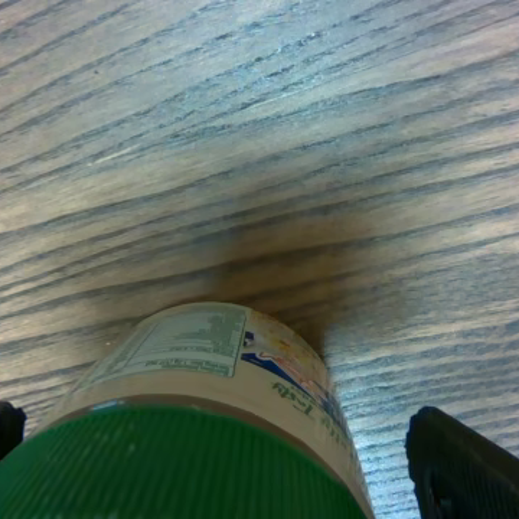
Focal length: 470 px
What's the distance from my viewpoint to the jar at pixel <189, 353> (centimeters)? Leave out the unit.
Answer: 8.7
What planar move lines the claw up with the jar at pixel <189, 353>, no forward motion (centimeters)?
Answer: left by 0.7; up by 1.9
